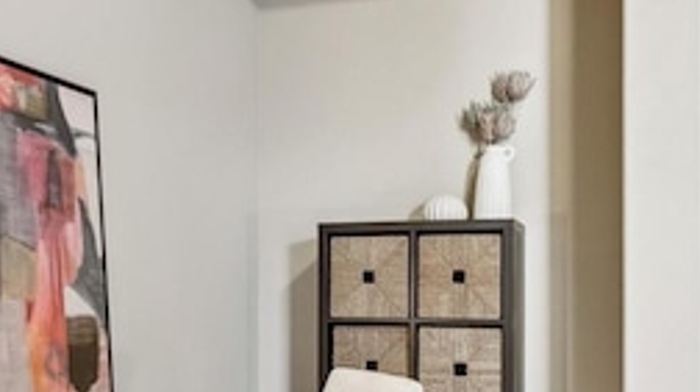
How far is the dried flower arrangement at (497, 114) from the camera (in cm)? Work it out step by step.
Endpoints: (533, 74), (471, 143)
True size ≈ 35.2 cm
Apparent size = √((533 − 471)² + (143 − 74)²) = 93 px
Focal length ≈ 880 px
Depth = focal length × true size / apparent size = 880 × 35.2 / 93 = 333.1 cm
